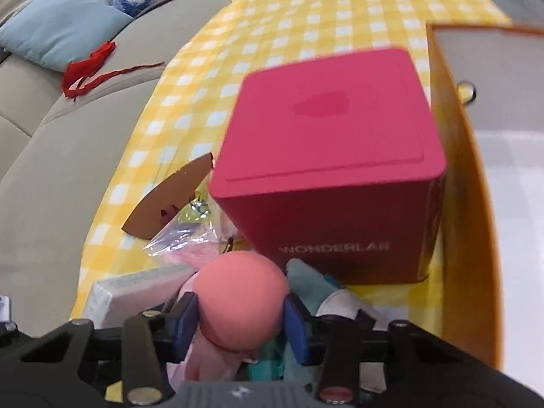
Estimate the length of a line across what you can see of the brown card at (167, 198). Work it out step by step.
Actual size ≈ 12.5 cm
Endpoints: (130, 234), (212, 155)
Size in the image = sqrt((212 - 130)^2 + (234 - 155)^2) = 114 px
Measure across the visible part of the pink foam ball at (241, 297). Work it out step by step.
Actual size ≈ 4.8 cm
Endpoints: (233, 251), (252, 349)
Size in the image = sqrt((252 - 233)^2 + (349 - 251)^2) = 100 px
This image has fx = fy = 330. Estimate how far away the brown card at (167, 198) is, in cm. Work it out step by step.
Distance = focal length * actual size / size in the image = 330 * 12.5 / 114 = 36.2 cm
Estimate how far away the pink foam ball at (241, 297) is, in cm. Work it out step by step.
Distance = focal length * actual size / size in the image = 330 * 4.8 / 100 = 15.8 cm
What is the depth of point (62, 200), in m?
0.488
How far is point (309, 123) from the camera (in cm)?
16.0
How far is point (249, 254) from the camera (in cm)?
16.2
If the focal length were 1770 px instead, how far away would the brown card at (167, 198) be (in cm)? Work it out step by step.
Distance = focal length * actual size / size in the image = 1770 * 12.5 / 114 = 194.1 cm
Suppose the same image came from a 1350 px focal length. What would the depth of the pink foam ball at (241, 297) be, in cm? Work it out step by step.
Distance = focal length * actual size / size in the image = 1350 * 4.8 / 100 = 64.8 cm
